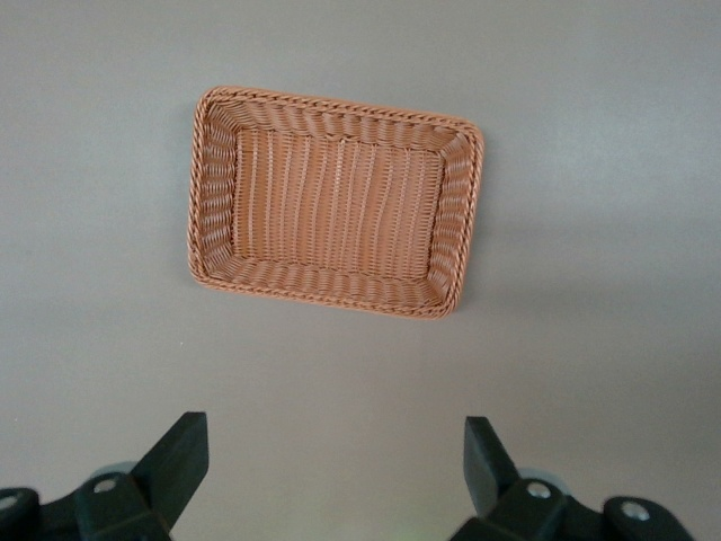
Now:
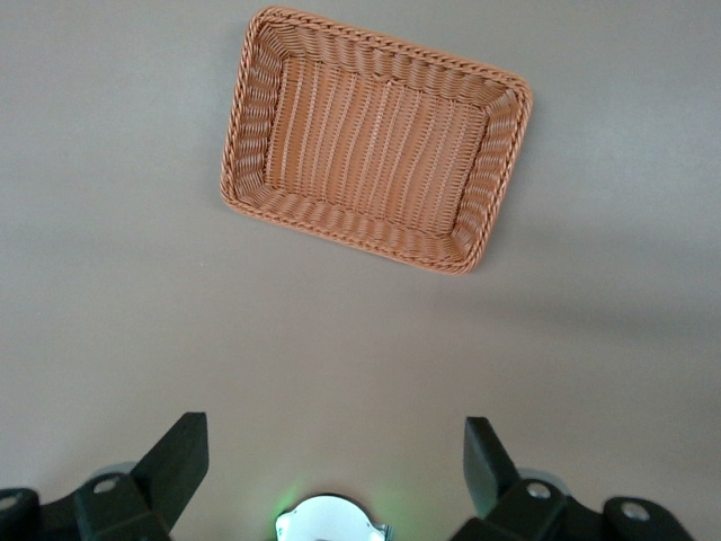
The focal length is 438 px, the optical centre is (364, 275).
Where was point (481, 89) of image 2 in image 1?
[432, 135]
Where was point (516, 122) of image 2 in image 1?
[471, 162]
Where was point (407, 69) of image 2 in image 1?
[357, 126]
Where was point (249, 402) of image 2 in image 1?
[249, 480]
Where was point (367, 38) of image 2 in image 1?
[314, 104]
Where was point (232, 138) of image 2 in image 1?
[194, 216]
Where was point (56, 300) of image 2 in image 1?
[32, 404]
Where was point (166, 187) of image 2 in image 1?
[134, 273]
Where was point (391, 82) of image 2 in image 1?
[344, 140]
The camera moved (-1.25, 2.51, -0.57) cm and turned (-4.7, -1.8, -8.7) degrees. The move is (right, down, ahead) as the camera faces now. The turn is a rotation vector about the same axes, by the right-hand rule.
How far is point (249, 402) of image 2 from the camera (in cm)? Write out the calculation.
Same point in image 1: (249, 480)
Lens distortion: small
With the camera's turn undone = (249, 480) rotated by (4.7, 1.8, 8.7) degrees = (241, 419)
Shift in y = 419 - 402 = 17 px
Pixels from centre = 419 - 275 = 144 px
Depth = (focal length * move down - pixels from centre * move ahead) / shift = (438 * 2.51 - 144 * (-0.57)) / 17 = (1099.38 - (-82.08)) / 17 = 1181.46 / 17 = 69.5 cm
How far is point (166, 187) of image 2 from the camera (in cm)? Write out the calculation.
Same point in image 1: (134, 273)
Lens distortion: small
With the camera's turn undone = (134, 273) rotated by (4.7, 1.8, 8.7) degrees = (155, 204)
Shift in y = 204 - 187 = 17 px
Pixels from centre = 204 - 275 = -71 px
Depth = (focal length * move down - pixels from centre * move ahead) / shift = (438 * 2.51 - (-71) * (-0.57)) / 17 = (1099.38 - 40.47) / 17 = 1058.91 / 17 = 62.3 cm
